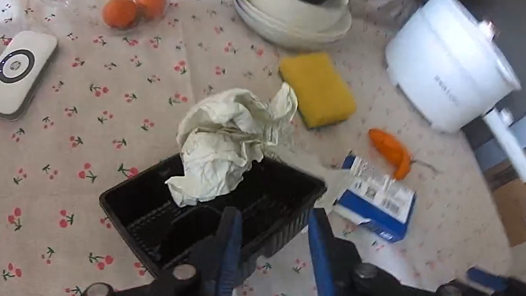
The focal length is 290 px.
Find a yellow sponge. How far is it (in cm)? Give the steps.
Location: (318, 89)
Edges: (301, 53), (335, 124)
Size in pixels = √((335 − 301)² + (124 − 53)²) = 79 px
Real size ≈ 9.3 cm
Depth = focal length × real size / size in pixels = 290 × 9.3 / 79 = 34.1 cm
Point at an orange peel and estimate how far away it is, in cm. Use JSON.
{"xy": [390, 147], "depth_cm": 32.7}
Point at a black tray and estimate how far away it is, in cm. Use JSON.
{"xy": [212, 211], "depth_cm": 17.3}
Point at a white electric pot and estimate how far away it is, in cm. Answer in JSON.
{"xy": [452, 70], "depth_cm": 37.1}
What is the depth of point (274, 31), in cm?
33.1
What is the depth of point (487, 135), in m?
0.574
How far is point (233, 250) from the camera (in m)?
0.098
